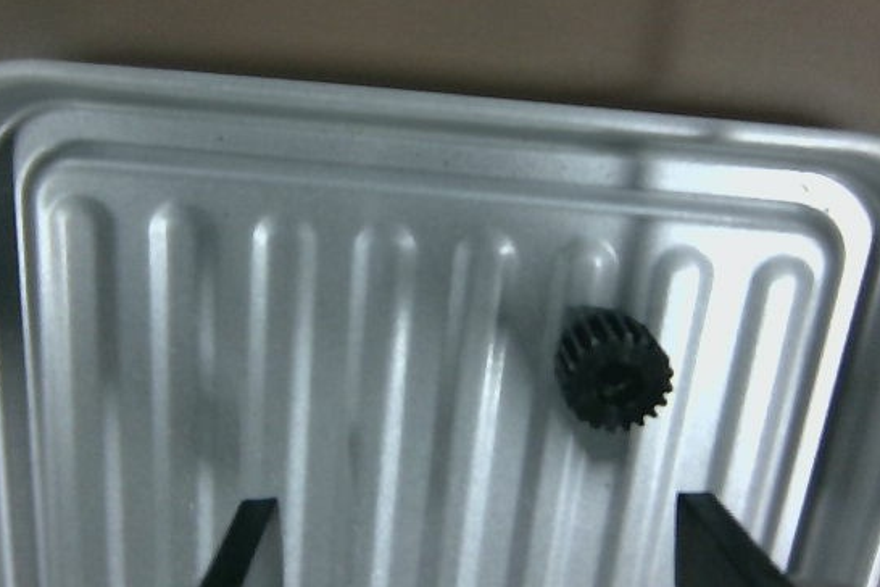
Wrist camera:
how much left or right till im lined up with the tray at (384,89)
Give it in mm.
Left by 19 millimetres

Looking through the wrist camera, do I go up or down to face the tray at (384,89) head-on?
Up

depth of the tray at (384,89)
Give it in mm.
146 millimetres

